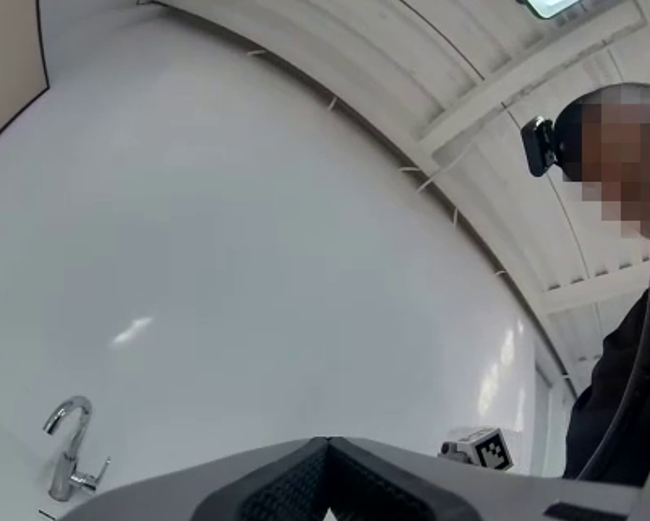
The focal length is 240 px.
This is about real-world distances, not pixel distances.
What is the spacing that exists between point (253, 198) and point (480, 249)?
178.7 cm

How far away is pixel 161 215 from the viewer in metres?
0.679

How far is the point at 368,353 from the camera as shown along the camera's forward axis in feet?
2.784

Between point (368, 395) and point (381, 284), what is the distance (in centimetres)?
46.2

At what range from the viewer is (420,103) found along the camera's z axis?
139.8 centimetres

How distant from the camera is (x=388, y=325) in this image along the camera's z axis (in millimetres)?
956

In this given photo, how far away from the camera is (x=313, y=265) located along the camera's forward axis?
0.888 m

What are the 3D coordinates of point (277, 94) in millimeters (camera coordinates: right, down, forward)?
(-245, -901, 1252)

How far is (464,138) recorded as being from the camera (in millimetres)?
1438

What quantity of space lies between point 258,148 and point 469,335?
1.459 metres

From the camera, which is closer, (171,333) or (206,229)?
(171,333)

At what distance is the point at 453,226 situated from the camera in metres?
1.693

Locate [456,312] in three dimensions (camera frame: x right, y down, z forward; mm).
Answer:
(753, 271, 1280)

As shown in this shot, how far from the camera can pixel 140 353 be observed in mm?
496

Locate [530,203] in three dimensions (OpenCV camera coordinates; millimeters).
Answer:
(1485, -491, 1523)

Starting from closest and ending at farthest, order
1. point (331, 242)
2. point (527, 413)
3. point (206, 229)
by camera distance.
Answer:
point (206, 229), point (331, 242), point (527, 413)

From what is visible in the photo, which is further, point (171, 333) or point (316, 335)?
point (316, 335)

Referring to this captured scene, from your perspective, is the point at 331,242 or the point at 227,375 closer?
the point at 227,375

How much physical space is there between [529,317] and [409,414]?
217.8 centimetres

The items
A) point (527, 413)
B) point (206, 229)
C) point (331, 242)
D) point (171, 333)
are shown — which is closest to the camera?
point (171, 333)

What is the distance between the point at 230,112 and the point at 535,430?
3749 millimetres

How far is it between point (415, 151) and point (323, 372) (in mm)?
1375

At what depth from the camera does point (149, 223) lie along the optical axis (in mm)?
651
